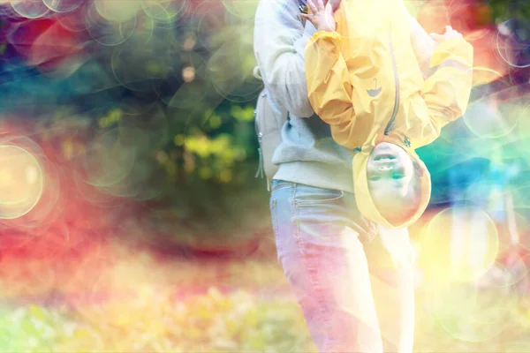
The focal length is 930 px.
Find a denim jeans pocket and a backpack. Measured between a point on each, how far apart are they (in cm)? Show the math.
Denim jeans pocket: at (316, 196), depth ≈ 232.8 cm
Backpack: at (268, 132), depth ≈ 248.8 cm
Difference across the image ≈ 20.7 cm
Depth difference = 248.8 − 232.8 = 16.0 cm
Distance = √(difference across the image² + depth difference²) = √(20.7² + 16.0²) = 26.2 cm
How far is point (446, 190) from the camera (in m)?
2.762
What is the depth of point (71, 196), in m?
2.832
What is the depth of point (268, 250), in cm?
278.9
